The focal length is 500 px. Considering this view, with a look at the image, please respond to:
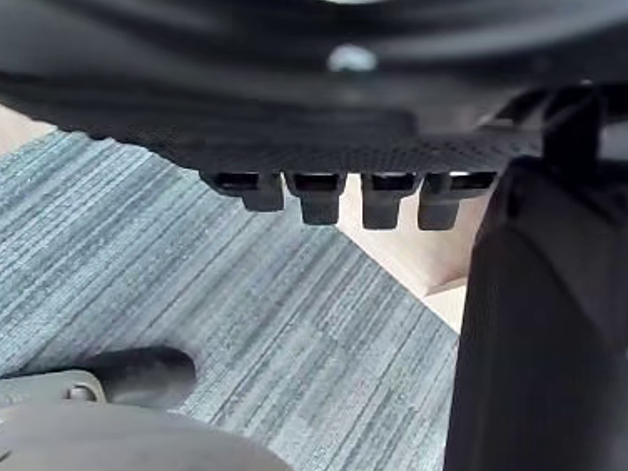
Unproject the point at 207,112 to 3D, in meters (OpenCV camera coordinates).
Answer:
(-0.012, -0.014, 0.060)

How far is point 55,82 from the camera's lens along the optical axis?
5.8cm

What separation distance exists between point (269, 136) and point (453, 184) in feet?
0.18

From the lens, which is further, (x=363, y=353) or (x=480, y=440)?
(x=363, y=353)

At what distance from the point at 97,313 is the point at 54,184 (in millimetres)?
147

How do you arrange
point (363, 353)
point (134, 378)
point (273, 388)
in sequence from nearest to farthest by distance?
point (134, 378) < point (273, 388) < point (363, 353)

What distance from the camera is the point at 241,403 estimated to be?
1.865 ft

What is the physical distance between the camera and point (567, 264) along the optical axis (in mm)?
46

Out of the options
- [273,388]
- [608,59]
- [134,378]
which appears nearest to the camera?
[608,59]

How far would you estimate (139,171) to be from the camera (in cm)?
59.6

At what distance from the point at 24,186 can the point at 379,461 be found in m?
0.50

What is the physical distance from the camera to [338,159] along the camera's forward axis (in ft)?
0.27

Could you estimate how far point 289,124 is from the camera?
2.44 inches

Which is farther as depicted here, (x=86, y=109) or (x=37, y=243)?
(x=37, y=243)

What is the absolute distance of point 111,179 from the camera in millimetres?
585

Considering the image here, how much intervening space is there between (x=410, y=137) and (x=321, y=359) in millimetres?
565

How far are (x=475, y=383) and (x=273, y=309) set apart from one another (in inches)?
21.75

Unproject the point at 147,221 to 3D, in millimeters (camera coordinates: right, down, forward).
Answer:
(-186, -16, 585)

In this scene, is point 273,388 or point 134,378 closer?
point 134,378

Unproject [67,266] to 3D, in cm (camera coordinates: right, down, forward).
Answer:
(-25.5, 3.3, 55.1)

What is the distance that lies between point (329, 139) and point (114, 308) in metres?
0.54

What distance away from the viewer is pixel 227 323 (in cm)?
58.4

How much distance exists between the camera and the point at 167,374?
21.32 inches
